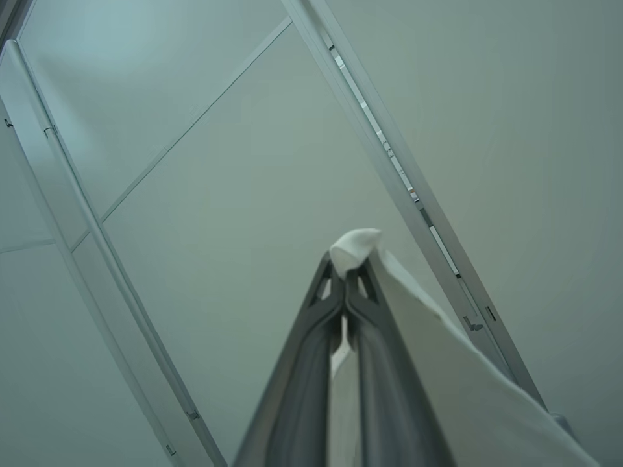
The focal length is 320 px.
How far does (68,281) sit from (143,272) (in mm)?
199

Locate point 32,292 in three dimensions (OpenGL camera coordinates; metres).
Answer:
(-0.700, -0.149, -0.822)

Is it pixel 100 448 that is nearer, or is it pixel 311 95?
pixel 311 95

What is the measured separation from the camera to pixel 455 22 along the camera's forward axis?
458 mm

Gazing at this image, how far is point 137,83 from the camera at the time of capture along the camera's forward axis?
770 millimetres

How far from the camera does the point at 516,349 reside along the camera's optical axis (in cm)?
50.8

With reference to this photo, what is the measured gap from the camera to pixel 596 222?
0.437 meters

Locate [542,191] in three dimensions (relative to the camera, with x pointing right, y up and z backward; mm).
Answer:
(351, 65, -454)

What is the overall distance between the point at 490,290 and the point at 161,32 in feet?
2.777

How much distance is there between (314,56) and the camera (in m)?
0.562

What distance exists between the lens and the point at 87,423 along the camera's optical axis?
0.787 metres

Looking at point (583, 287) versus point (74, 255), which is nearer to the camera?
point (583, 287)

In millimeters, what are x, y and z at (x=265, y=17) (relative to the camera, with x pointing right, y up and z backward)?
(-84, 399, -586)

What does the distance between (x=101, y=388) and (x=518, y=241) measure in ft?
3.332

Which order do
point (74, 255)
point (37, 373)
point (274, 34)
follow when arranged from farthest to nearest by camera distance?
point (74, 255), point (37, 373), point (274, 34)

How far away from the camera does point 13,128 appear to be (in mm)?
951

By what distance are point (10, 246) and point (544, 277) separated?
1198 mm

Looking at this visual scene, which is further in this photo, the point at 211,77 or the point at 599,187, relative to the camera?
the point at 211,77

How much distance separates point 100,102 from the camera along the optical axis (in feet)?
2.783

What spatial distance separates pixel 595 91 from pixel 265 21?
550mm

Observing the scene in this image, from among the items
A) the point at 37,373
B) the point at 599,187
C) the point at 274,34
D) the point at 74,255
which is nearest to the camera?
the point at 599,187

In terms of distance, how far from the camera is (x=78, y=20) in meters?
0.825

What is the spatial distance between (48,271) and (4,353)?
221mm
